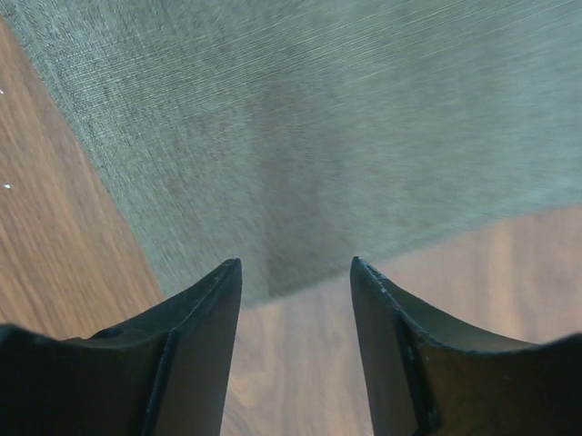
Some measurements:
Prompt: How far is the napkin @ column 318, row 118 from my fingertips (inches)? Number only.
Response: 3.0

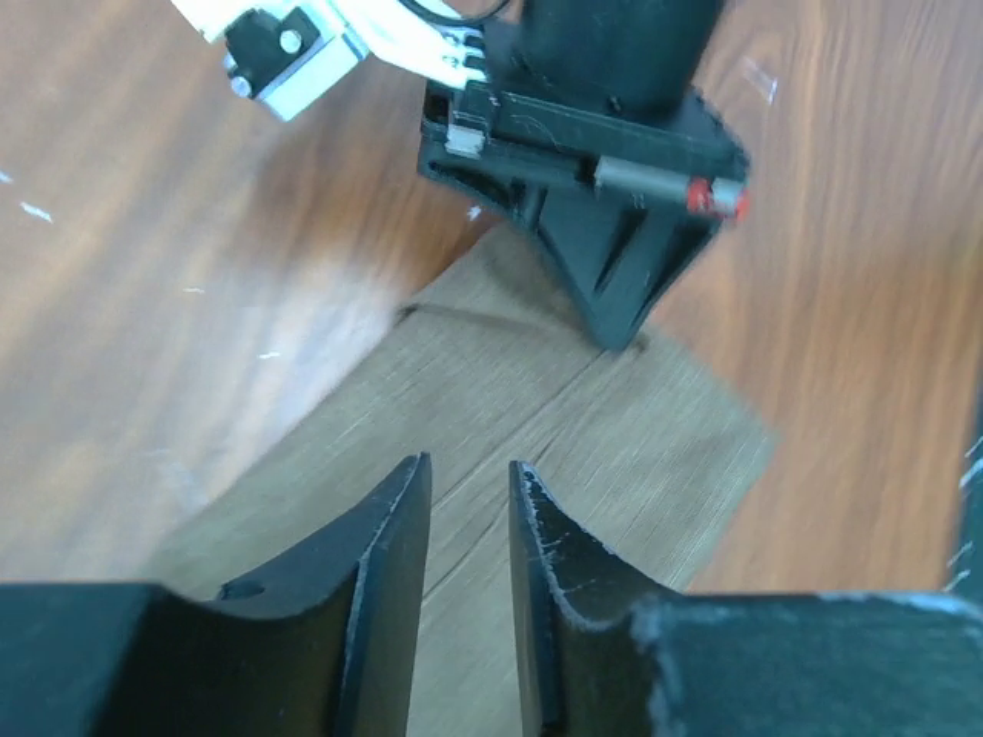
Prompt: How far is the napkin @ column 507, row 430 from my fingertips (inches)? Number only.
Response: 4.1

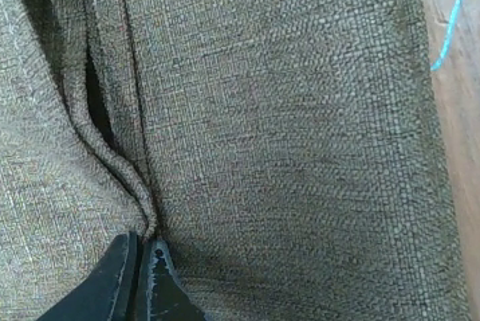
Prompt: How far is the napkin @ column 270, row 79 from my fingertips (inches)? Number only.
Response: 2.4

